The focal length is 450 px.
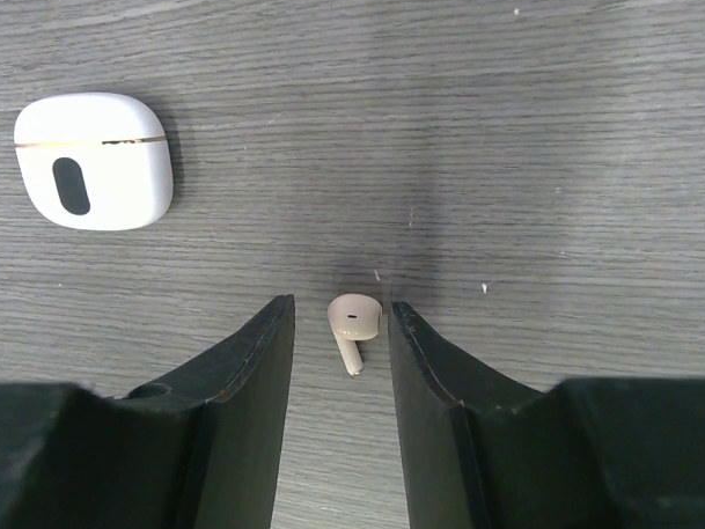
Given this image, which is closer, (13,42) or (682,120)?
(682,120)

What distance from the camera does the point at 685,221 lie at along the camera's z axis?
12.3cm

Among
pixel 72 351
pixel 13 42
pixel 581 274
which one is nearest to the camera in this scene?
pixel 581 274

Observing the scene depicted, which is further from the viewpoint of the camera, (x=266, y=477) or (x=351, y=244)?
(x=351, y=244)

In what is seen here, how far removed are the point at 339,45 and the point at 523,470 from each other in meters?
0.123

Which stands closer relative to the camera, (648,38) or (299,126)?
(648,38)

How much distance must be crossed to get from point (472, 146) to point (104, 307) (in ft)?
0.517

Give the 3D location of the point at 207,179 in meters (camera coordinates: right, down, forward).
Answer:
(-0.050, -0.029, 0.156)

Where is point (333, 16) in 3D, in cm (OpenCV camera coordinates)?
(-0.5, -7.2, 12.9)

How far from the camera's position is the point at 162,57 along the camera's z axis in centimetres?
14.6

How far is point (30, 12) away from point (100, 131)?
0.060m

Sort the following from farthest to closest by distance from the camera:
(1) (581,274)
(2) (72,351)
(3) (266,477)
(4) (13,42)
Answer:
(2) (72,351) → (4) (13,42) → (1) (581,274) → (3) (266,477)

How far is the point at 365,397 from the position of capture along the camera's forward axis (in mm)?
167

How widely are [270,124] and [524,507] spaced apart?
12.8 cm

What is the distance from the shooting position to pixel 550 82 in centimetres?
12.1

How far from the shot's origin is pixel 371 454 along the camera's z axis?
0.573 ft

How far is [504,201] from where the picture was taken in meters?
0.133

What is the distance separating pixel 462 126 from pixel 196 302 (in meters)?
0.115

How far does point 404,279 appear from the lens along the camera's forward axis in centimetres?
14.9

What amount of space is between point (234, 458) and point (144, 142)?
105 mm

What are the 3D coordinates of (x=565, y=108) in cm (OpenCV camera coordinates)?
(5.8, -4.2, 12.2)

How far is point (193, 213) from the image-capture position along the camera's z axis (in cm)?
16.2

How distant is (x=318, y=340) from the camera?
0.541 ft
